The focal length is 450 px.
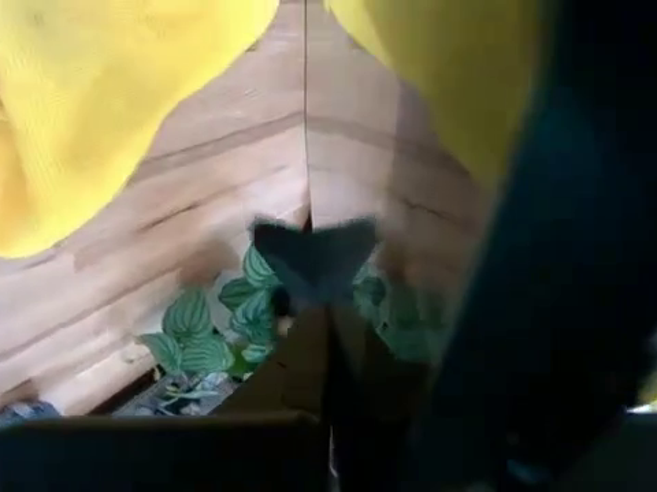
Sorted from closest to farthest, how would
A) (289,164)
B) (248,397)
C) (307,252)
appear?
(248,397) → (307,252) → (289,164)

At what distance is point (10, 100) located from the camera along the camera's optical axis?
7.33 inches

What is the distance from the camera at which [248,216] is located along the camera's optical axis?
1.601ft

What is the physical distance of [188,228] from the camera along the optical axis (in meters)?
0.408

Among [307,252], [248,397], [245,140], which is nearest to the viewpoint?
[248,397]

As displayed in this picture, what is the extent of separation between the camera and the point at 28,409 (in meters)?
0.379

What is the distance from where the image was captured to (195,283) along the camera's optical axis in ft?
1.613

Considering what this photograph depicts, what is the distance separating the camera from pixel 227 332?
461 millimetres

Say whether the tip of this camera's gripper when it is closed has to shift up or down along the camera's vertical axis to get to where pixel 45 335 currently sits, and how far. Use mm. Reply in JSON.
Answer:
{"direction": "down", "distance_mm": 52}

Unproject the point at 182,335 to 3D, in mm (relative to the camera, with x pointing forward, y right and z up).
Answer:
(441, -147, -90)

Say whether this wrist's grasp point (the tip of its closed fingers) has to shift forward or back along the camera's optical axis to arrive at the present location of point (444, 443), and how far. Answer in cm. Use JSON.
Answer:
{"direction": "back", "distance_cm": 5.4}

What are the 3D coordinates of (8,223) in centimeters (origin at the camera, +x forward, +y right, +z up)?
(22.2, -16.6, 1.2)

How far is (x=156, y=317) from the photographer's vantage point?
0.469 metres

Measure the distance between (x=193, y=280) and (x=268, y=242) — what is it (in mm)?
336

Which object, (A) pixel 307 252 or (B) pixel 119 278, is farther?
(B) pixel 119 278

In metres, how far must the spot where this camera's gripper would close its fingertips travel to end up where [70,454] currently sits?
0.080

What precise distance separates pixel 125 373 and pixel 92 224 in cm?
26.1

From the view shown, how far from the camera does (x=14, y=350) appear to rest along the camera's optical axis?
12.73 inches

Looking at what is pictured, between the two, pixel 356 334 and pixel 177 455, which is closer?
pixel 177 455

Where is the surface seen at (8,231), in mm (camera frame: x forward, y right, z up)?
(223, -166, 7)

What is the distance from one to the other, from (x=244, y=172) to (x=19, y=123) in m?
0.238

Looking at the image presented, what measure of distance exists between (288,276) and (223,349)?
31.2 centimetres

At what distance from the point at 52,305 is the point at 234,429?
1.167 ft

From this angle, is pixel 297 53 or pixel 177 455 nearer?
pixel 177 455

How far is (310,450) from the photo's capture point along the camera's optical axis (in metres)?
0.035

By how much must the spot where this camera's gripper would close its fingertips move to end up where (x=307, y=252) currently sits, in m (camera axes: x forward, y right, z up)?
(0.084, -0.015, 0.016)

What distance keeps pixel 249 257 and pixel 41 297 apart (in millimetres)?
187
